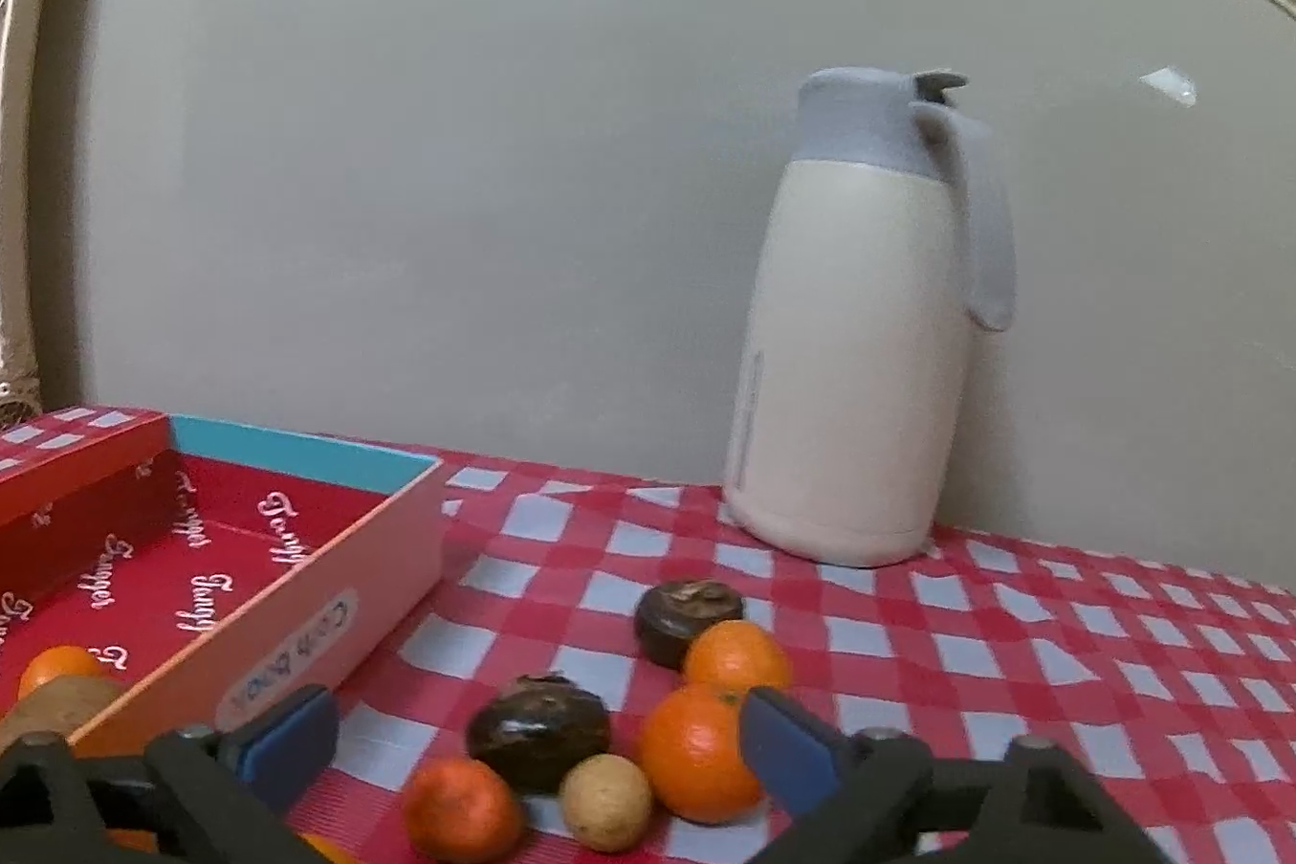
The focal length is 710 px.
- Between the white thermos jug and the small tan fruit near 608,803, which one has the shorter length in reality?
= small tan fruit
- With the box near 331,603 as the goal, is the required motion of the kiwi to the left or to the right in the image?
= right
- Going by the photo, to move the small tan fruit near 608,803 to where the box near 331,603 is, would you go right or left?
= left
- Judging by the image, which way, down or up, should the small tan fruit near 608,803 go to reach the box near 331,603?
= up
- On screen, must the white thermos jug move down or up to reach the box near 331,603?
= down
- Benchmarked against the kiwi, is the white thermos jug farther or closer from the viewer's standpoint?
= farther
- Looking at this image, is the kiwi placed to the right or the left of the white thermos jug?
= left
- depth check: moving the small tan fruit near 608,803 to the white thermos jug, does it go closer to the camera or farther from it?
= farther
